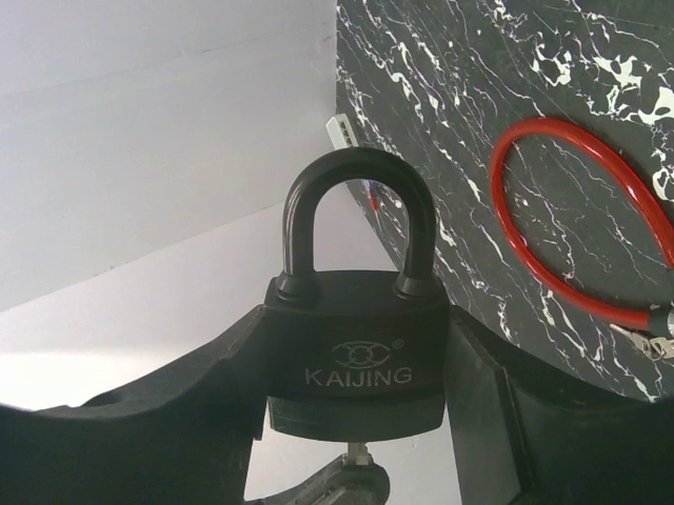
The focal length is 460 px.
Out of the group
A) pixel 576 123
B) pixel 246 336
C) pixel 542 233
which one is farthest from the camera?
pixel 542 233

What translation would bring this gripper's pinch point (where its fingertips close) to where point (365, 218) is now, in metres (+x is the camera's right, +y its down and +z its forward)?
(0.057, -0.095, 0.856)

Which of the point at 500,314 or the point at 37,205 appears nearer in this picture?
the point at 500,314

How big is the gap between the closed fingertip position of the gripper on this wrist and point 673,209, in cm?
26.3

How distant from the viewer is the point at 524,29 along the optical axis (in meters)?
0.348

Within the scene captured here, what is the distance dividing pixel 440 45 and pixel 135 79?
41.2 centimetres

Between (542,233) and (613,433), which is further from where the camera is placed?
(542,233)

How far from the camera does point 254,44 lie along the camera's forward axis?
664 millimetres

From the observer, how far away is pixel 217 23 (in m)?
0.614

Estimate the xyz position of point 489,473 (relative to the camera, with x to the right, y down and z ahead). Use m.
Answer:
(0.031, 0.045, 0.089)

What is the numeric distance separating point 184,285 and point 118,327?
0.468ft

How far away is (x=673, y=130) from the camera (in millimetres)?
268

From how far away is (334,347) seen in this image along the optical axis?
0.129 metres

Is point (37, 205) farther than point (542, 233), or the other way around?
point (37, 205)

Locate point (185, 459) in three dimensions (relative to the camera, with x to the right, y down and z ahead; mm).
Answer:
(-24, 32, 72)

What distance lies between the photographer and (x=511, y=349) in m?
0.100

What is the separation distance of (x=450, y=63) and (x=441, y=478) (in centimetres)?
67.0

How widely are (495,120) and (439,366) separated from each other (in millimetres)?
353

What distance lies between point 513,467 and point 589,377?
0.445 meters

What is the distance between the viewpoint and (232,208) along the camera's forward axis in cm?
96.8

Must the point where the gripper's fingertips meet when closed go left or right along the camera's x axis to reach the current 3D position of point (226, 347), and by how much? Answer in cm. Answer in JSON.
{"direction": "left", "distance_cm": 3.3}

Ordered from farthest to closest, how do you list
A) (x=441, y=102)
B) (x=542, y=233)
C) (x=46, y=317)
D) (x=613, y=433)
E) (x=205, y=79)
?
(x=46, y=317) > (x=205, y=79) > (x=441, y=102) > (x=542, y=233) > (x=613, y=433)

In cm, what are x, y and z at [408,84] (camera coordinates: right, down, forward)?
(8.8, -20.7, 55.9)

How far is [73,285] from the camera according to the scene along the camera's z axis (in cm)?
93.6

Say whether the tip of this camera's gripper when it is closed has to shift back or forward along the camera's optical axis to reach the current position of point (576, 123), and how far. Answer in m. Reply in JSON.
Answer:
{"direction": "forward", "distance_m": 0.188}

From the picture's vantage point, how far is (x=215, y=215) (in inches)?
37.68

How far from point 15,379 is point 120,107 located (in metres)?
0.552
